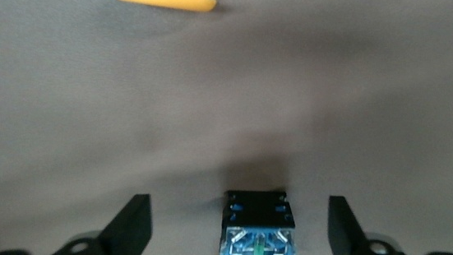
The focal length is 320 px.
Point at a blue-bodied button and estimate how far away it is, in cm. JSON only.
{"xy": [258, 240], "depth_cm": 14.7}
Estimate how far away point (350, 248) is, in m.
0.115
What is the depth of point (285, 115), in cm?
16.0
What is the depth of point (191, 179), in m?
0.166
